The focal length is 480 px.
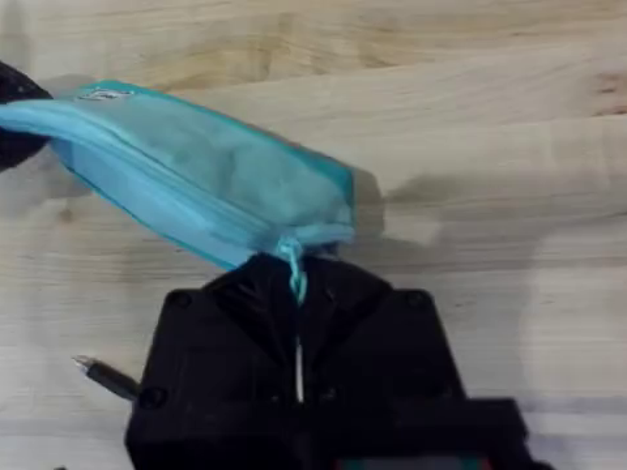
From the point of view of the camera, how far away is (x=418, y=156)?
0.312 meters

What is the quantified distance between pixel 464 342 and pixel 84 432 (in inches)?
10.98

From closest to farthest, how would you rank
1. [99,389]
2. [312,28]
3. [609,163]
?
[609,163] → [312,28] → [99,389]

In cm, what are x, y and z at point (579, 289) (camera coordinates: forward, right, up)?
(29.7, 16.1, -3.3)

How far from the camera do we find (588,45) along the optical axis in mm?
297

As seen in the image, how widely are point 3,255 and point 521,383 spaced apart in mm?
381

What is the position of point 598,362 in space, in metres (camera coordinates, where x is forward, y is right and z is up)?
(0.295, 0.172, -0.077)

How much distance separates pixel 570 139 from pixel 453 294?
0.390 feet

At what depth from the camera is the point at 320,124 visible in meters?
0.322

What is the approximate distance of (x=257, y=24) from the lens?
0.330m

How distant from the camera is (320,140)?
32.2cm

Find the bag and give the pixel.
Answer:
(191, 176)

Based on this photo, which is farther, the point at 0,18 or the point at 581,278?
the point at 0,18

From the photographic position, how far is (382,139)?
316mm

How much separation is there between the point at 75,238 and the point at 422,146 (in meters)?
0.259

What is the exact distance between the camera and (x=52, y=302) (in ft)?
1.158

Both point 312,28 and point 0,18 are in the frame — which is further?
point 0,18

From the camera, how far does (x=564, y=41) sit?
0.981 ft
